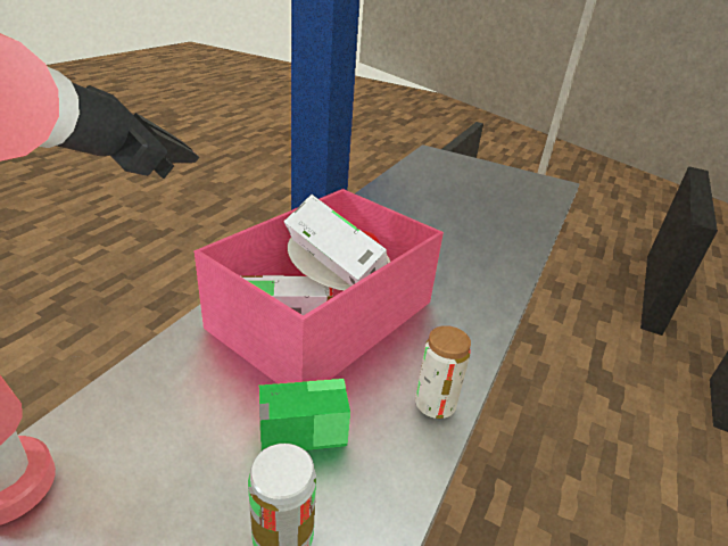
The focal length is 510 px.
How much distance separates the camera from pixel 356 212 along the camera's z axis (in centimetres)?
110.8

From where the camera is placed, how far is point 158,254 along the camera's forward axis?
2292mm

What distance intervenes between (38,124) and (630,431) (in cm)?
179.6

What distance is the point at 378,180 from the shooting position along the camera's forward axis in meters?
1.597

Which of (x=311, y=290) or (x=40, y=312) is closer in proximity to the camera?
(x=311, y=290)

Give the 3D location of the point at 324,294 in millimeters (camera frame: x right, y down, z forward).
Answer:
(-70, 37, 907)

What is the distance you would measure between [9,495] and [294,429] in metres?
0.351

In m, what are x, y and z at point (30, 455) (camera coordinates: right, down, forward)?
(-0.438, 0.240, 0.669)

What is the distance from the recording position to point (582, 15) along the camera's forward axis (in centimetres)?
242.8

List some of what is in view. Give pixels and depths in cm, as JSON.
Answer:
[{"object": "jar", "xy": [282, 496], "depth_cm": 54.0}, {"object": "box", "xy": [334, 241], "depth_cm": 87.4}]

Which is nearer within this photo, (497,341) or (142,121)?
(142,121)

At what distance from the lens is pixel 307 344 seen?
769 mm

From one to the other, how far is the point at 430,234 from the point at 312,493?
57.1 centimetres

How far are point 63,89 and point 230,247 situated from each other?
504 mm

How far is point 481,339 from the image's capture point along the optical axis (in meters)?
0.993

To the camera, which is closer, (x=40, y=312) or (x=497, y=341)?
(x=497, y=341)

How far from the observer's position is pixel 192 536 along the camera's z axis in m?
0.633

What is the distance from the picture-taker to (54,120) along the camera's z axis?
38.8 centimetres
